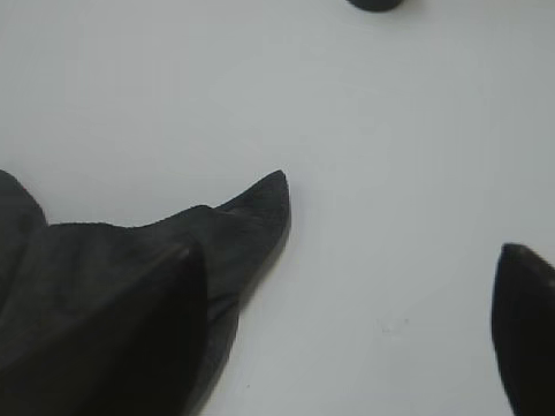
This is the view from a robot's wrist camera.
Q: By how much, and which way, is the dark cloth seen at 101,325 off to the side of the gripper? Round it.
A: left: 4 centimetres
